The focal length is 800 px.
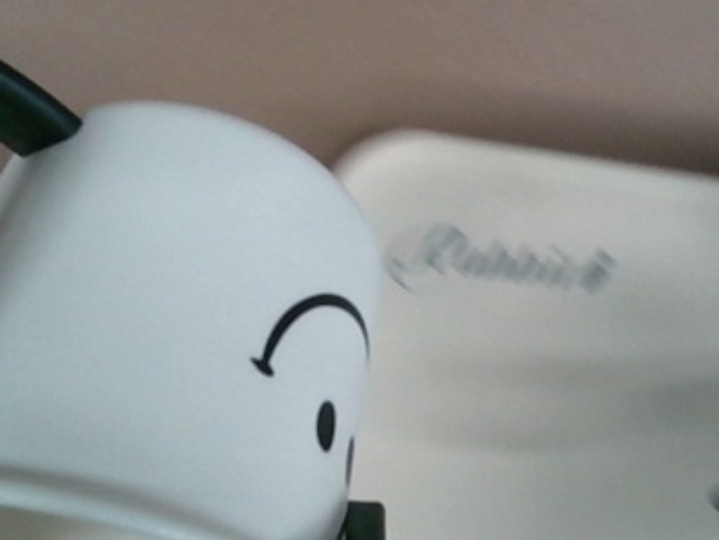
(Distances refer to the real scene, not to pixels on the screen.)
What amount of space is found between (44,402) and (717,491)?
317 millimetres

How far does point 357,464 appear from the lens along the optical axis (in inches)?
13.24

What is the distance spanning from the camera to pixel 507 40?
0.960 ft

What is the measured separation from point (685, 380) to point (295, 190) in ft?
0.782

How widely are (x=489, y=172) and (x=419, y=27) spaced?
0.194 ft

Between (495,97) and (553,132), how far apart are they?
0.026m

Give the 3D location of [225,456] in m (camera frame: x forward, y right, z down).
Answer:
(0.120, -0.020, 0.028)

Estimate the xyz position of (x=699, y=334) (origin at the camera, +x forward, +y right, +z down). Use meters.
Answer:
(0.324, 0.140, 0.027)

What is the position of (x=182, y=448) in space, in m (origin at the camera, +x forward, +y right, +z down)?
(0.116, -0.026, 0.026)

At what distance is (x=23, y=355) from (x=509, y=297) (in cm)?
22.8

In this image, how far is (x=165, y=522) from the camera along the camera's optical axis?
0.111 metres

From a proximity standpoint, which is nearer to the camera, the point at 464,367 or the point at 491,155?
the point at 491,155

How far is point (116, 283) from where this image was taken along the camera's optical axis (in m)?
0.127

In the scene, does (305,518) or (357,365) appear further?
(357,365)

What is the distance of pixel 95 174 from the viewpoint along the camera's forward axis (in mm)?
139

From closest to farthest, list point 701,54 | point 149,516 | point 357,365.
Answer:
point 149,516
point 357,365
point 701,54

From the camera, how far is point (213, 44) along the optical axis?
0.953 feet

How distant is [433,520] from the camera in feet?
1.133

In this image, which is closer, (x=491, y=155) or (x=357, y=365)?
(x=357, y=365)

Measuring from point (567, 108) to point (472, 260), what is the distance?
6.8 cm

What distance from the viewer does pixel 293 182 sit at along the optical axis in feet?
0.506

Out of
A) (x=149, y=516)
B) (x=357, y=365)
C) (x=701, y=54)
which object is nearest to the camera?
(x=149, y=516)

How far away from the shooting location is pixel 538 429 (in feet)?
1.099
